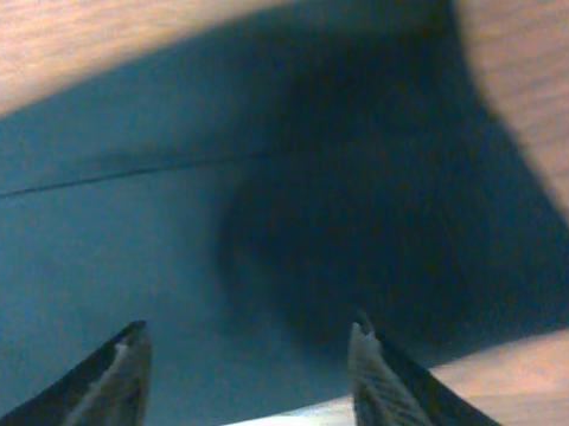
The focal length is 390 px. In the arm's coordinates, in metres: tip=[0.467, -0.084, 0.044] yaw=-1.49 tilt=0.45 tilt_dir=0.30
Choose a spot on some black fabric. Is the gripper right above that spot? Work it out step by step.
Black fabric: pixel (274, 181)
Spot straight below the gripper: (263, 303)
Gap right in the image ~ 0.004 m
Gap up in the image ~ 0.047 m
Image right, in the arm's axes = (cos(yaw), sin(yaw)) = (cos(-1.49), sin(-1.49)) = (0.081, -0.997)
Image up, in the arm's axes = (-sin(yaw), cos(yaw)) = (0.997, 0.081)
Move = gap right * image right + gap up * image up = 0.004 * (0.081, -0.997) + 0.047 * (0.997, 0.081) = (0.047, 0.000) m
Target = tip + move = (0.467, -0.084) + (0.047, 0.000) = (0.514, -0.084) m
Length of the move = sqrt(0.047**2 + 0.000**2) = 0.047 m
Lined up (within 0.02 m)? 0.047 >= 0.02, so no
